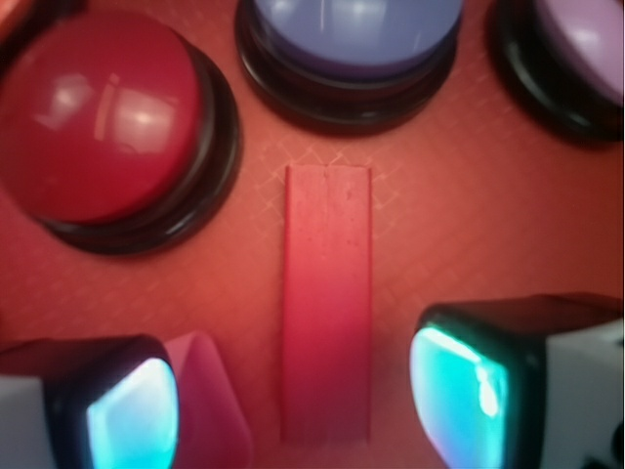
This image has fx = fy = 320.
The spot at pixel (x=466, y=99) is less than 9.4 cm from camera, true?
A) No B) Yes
A)

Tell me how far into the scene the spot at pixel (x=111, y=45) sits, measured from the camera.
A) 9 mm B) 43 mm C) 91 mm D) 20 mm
C)

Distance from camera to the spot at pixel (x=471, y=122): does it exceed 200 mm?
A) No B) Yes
A)

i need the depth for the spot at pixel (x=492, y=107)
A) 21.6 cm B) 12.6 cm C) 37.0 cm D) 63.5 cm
B)

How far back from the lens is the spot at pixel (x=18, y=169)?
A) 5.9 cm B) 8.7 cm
B)

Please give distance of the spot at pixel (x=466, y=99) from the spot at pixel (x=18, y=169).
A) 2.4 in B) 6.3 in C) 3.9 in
B)

